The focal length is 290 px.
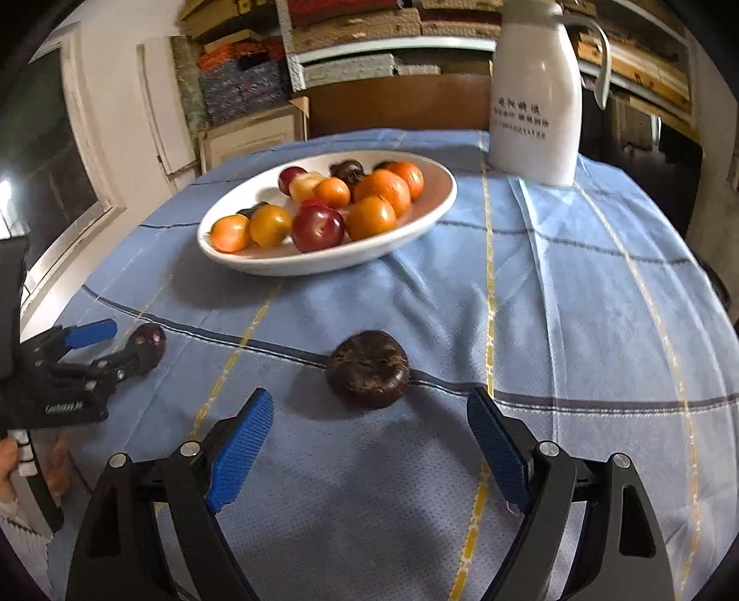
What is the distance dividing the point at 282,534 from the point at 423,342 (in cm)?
12.8

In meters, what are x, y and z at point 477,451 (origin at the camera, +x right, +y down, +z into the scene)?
(0.049, 0.063, 0.115)

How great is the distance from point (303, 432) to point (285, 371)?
0.04m

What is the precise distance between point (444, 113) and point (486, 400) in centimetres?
116.4

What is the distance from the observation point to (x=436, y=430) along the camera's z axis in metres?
0.13

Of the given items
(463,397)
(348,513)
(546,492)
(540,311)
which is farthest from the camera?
(540,311)

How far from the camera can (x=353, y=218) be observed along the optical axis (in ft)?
0.65

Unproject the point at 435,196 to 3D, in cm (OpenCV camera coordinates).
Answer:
(6.0, -11.0, 24.4)

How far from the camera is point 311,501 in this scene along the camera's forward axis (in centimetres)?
10.8

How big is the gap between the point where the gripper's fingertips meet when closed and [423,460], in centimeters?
4.0

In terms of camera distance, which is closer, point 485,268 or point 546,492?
point 546,492

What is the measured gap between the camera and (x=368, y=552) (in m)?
0.09

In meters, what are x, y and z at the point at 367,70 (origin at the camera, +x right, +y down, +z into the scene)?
(-0.016, -1.012, 0.851)

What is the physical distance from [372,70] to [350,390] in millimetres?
1268

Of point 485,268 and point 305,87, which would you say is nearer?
point 485,268

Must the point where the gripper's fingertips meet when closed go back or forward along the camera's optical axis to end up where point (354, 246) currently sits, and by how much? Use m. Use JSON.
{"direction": "forward", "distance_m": 0.041}

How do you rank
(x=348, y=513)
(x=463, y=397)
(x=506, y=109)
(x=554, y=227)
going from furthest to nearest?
(x=506, y=109) > (x=554, y=227) > (x=463, y=397) > (x=348, y=513)

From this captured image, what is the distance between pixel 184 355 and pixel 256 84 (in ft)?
4.83

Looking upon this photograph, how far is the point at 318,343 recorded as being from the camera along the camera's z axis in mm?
172

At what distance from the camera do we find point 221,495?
0.06 m

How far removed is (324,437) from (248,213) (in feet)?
0.72

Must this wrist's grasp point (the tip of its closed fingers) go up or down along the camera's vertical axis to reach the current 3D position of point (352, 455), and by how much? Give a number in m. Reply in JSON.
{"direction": "down", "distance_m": 0.030}

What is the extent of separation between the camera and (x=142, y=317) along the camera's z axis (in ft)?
0.71

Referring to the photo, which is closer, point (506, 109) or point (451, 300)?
point (451, 300)

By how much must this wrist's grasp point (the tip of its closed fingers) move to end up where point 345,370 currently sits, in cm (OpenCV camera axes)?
(-1.3, -1.1, 0.3)

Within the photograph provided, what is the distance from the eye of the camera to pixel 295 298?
0.659ft

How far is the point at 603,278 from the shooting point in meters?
0.18
